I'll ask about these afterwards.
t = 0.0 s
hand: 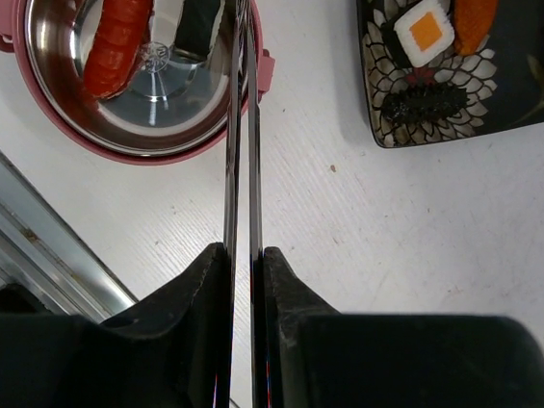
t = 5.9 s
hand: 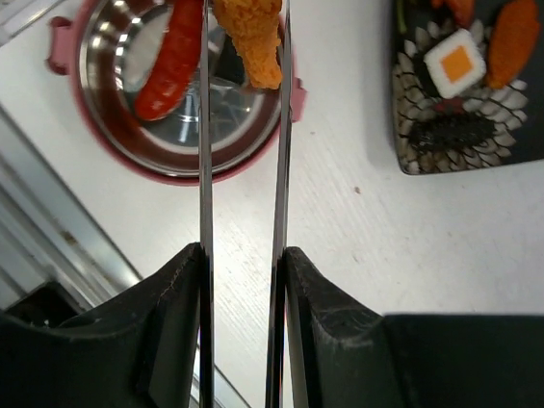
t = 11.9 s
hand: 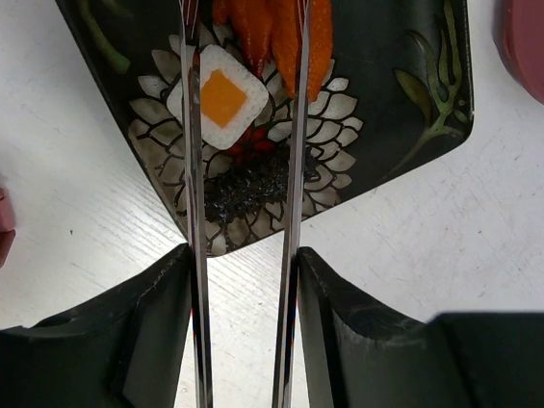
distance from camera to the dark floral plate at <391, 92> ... 23.2 cm
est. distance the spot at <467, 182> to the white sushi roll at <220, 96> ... 20.6 cm
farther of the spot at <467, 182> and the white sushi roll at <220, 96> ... The spot at <467, 182>
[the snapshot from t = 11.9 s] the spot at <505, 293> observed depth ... 35.3 cm
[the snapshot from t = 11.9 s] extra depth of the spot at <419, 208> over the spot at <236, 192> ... 7.9 cm
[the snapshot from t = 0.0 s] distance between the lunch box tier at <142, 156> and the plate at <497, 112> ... 29.7 cm
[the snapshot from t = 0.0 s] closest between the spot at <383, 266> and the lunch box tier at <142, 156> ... The lunch box tier at <142, 156>
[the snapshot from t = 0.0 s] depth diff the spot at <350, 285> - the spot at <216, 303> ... 28.2 cm
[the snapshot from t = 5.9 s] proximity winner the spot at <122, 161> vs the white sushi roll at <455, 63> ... The spot at <122, 161>
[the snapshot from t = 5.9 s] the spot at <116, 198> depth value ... 32.1 cm
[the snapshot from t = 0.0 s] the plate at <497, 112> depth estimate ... 33.3 cm
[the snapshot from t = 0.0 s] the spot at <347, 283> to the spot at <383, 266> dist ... 4.0 cm
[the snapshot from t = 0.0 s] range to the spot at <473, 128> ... 32.6 cm
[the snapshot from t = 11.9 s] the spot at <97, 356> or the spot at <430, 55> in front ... The spot at <97, 356>
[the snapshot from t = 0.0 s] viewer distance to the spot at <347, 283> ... 36.7 cm
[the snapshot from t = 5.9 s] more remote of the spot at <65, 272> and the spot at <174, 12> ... The spot at <65, 272>
